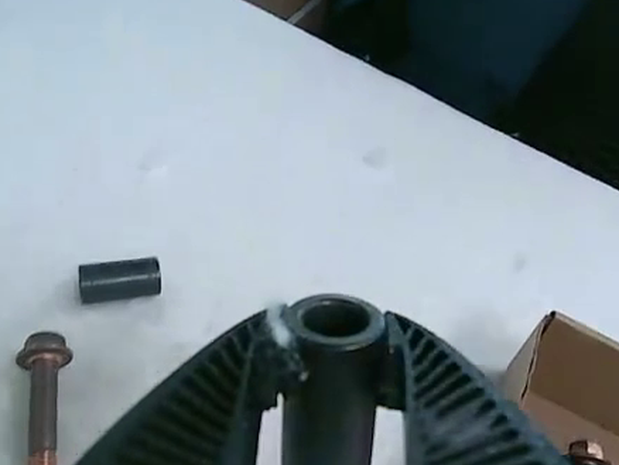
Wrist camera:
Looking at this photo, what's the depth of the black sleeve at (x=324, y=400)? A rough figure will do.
12 cm.
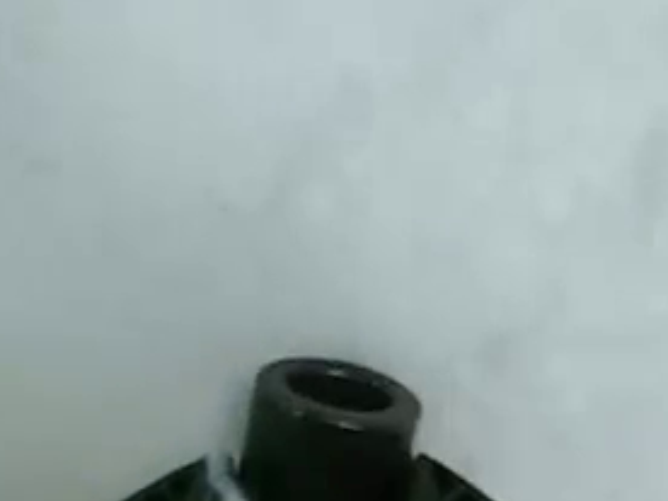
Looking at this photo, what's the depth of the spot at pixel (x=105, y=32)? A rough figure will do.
15 cm.
